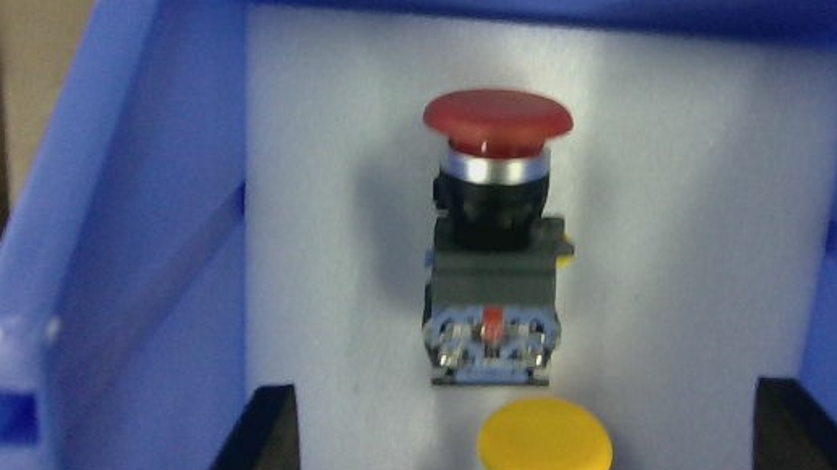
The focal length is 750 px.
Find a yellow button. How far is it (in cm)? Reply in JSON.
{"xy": [545, 448], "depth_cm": 21.6}
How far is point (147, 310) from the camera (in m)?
0.15
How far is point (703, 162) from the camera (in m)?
0.22
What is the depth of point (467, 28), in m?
0.21
